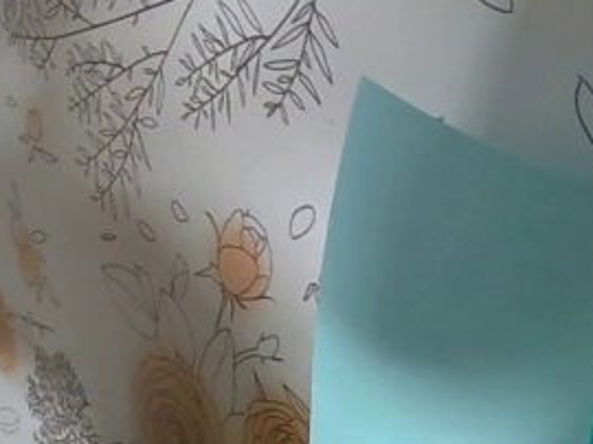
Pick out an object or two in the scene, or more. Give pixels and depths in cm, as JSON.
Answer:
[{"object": "paper", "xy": [556, 387], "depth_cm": 9.5}]

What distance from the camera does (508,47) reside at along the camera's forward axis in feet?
0.349

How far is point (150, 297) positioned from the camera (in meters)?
0.195

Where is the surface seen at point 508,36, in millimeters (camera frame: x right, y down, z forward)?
(27, -24, 106)

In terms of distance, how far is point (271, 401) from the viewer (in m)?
0.164

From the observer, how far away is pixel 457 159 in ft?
0.304

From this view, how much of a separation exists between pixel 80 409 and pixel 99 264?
0.161 ft

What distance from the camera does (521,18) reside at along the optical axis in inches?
4.10

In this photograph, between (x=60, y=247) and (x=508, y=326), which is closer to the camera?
(x=508, y=326)

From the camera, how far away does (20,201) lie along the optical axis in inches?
9.62

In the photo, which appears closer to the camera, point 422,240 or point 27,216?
point 422,240

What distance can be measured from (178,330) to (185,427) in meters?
0.023

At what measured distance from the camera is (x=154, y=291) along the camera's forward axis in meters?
0.193

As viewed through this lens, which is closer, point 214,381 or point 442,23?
point 442,23

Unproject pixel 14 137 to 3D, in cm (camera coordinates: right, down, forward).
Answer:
(-7.6, -2.3, 23.9)

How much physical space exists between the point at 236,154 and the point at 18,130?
101mm

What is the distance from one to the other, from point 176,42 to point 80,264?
0.076 m

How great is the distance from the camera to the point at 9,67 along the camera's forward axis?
0.765ft
